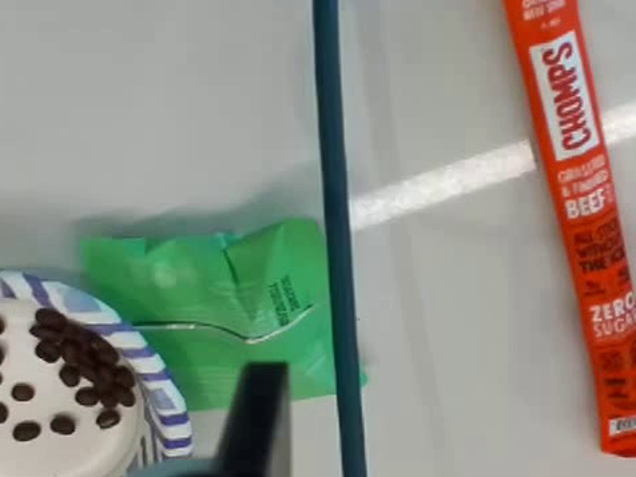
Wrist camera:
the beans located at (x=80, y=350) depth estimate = 41.2 cm
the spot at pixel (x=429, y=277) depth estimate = 40.7 cm
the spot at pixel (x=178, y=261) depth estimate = 38.2 cm
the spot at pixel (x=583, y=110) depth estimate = 36.5 cm
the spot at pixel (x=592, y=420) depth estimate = 43.5 cm
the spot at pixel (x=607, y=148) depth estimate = 38.7 cm
